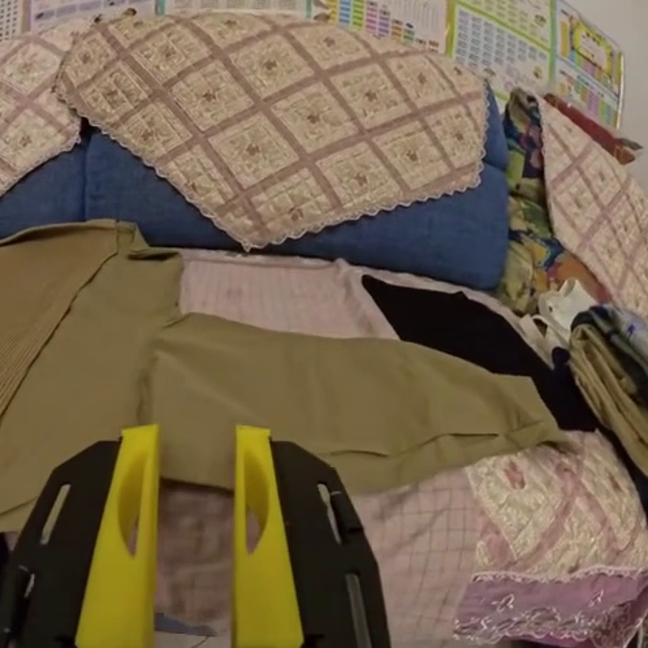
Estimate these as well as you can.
<question>How far from the camera would you say point (505, 467) is?</question>
<answer>511 mm</answer>
<question>Determine whether point (384, 452) or point (362, 230) is closer to the camera.</question>
<answer>Point (384, 452)</answer>
<question>Of the two, point (499, 240) and point (132, 107), which is closest to the camera?</question>
<answer>Point (132, 107)</answer>
<question>Estimate the distance that separates point (384, 452) and point (362, 230).</question>
<answer>747 mm</answer>
